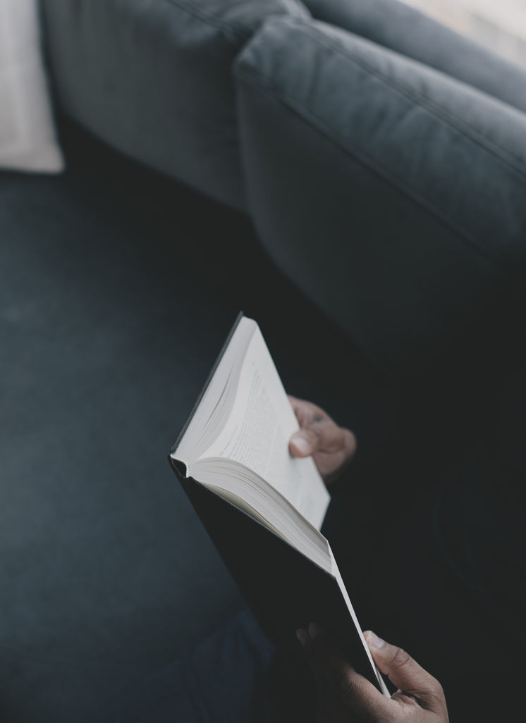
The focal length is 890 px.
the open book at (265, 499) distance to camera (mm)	549
